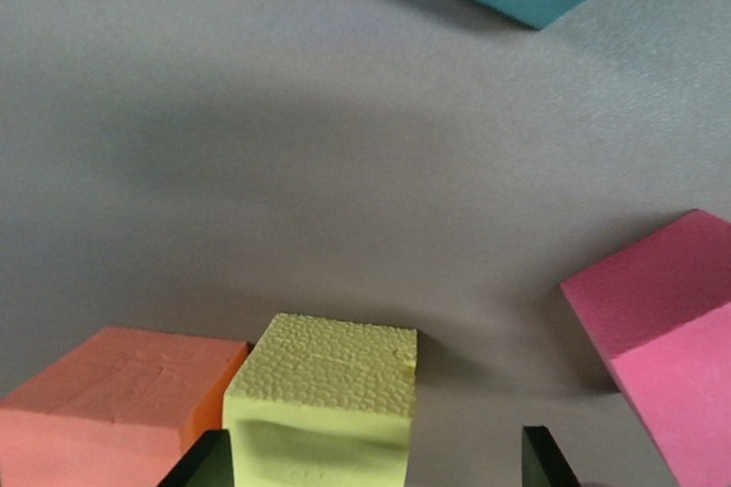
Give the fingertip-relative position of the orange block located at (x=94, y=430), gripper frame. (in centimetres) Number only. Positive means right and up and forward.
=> -9.1, +0.4, -0.5
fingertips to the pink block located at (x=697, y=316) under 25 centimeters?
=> yes
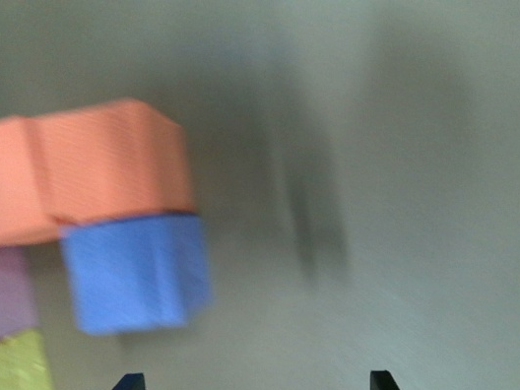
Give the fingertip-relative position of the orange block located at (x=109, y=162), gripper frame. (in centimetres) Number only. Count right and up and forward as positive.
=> -8.0, +9.5, +4.8
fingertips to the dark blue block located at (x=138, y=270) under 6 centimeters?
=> no
